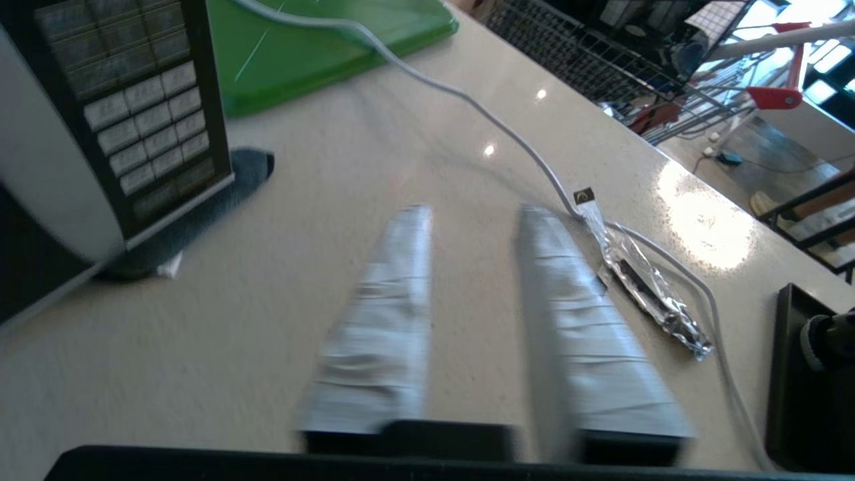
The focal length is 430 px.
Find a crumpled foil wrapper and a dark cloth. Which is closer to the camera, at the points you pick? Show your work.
Crumpled foil wrapper: at (651, 294), depth ≈ 47.0 cm
Dark cloth: at (201, 207), depth ≈ 36.6 cm
Depths: 36.6 < 47.0
Answer: dark cloth
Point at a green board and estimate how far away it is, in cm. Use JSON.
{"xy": [320, 47], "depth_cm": 50.7}
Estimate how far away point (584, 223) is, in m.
0.501
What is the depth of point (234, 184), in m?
0.388
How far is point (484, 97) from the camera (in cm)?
57.1
